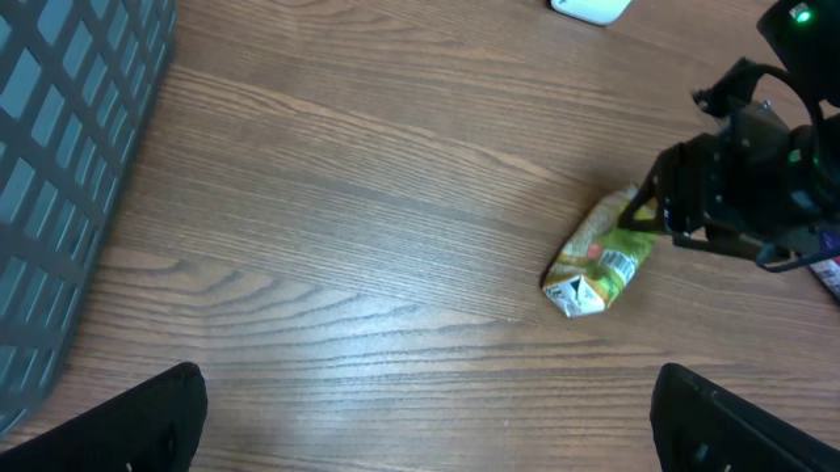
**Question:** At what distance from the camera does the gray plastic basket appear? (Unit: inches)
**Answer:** Approximately 8.3 inches.

